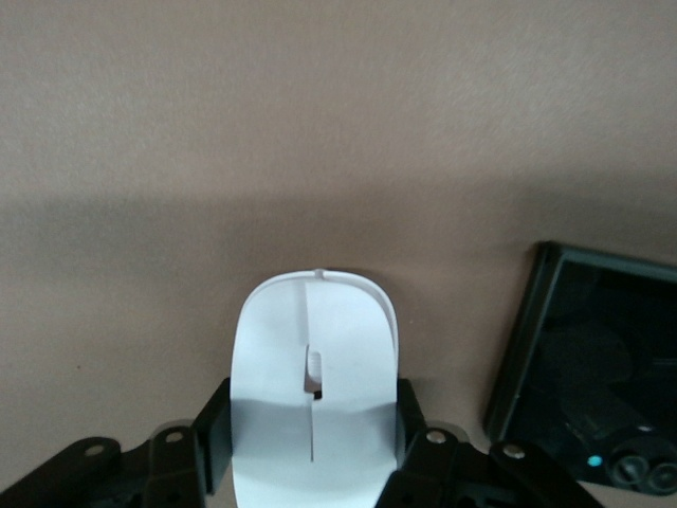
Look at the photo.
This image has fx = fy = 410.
The depth at the mouse seen at column 314, row 386 is fourteen centimetres.
From the viewpoint of this photo, point column 550, row 481 is ten centimetres away.
The depth of point column 161, row 110 is fourteen centimetres.
The straight-line distance between the mouse seen at column 314, row 386 and point column 581, row 472 is ten centimetres.
